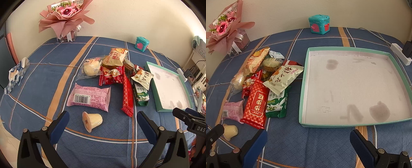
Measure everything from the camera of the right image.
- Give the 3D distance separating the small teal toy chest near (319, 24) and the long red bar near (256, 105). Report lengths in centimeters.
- Around 39.3 cm.
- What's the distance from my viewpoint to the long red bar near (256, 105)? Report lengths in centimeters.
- Around 20.3 cm.
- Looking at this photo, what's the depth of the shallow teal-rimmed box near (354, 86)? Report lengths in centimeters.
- Depth: 22.4 cm.
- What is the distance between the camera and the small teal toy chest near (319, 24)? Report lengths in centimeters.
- The depth is 37.6 cm.
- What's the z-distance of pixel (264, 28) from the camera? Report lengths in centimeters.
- Estimated at 50.9 cm.
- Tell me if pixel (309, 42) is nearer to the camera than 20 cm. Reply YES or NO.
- NO
